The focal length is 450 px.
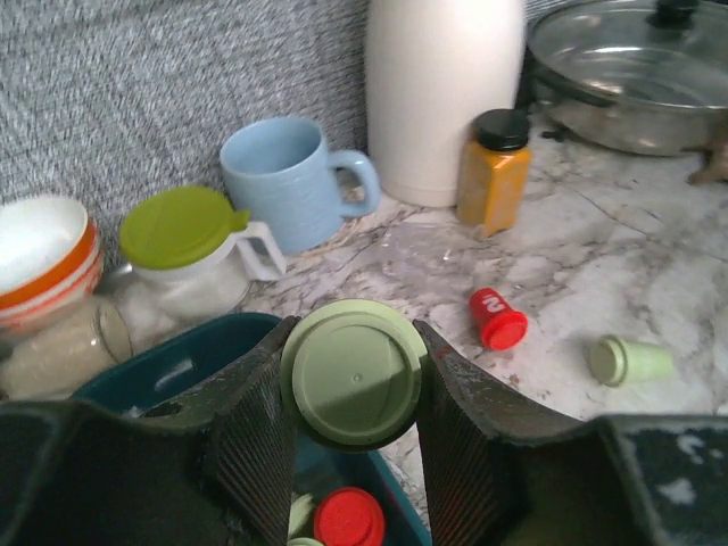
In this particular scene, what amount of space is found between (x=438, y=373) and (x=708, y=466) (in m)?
0.07

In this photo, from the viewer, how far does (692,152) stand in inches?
18.74

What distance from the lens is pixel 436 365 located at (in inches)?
3.98

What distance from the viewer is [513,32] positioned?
343 mm

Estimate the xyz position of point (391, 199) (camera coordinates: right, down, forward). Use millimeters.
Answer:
(29, -77, 456)

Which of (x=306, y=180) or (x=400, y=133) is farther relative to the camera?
(x=400, y=133)

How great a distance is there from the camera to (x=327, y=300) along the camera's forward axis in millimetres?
377

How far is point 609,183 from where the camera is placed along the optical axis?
45.3cm

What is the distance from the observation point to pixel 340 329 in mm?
110

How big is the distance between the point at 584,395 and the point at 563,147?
30.2cm

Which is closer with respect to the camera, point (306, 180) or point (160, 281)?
point (160, 281)

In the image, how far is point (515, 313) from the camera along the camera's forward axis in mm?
319

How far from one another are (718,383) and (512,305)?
148 mm

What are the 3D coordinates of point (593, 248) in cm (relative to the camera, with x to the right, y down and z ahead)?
(20.7, -2.4, 39.9)

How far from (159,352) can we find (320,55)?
0.32 metres

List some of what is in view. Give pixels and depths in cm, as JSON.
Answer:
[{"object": "green-lidded jug", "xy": [182, 228], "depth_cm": 32.5}, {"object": "mint green capsule", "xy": [353, 381], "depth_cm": 11.0}]

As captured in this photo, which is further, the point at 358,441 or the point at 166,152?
the point at 166,152

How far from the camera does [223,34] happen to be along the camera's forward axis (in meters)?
0.38
